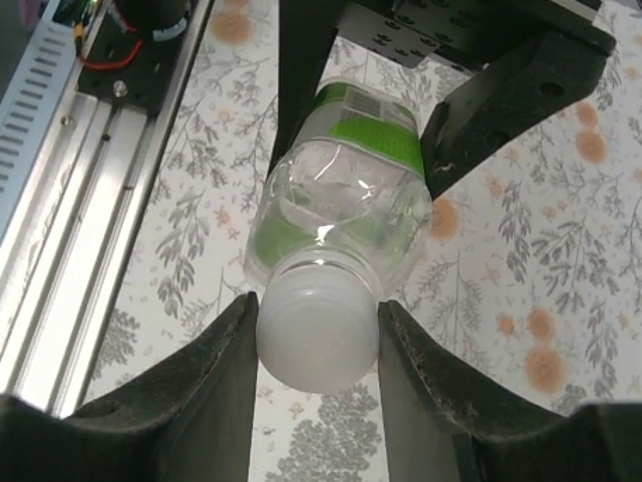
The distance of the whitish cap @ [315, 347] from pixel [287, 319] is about 11 millimetres.
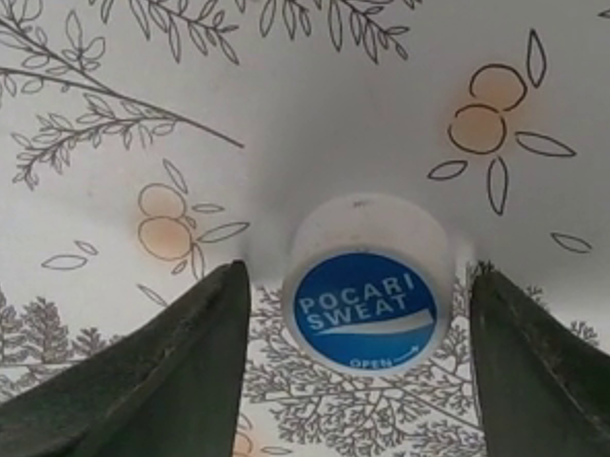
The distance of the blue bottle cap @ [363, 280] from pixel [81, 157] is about 56 millimetres.
